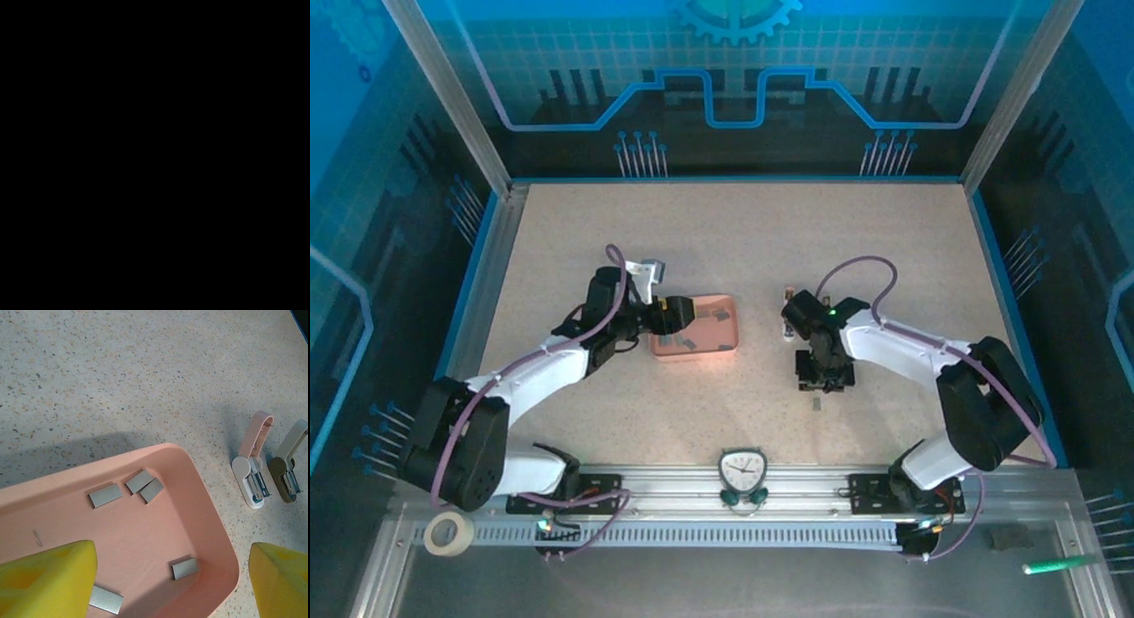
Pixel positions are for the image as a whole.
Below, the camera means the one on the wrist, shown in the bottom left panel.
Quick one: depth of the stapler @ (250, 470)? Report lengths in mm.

286

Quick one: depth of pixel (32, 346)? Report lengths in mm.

229

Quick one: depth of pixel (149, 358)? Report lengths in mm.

301

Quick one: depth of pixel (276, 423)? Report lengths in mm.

399

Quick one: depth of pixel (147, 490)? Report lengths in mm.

229

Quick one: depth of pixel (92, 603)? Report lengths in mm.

176

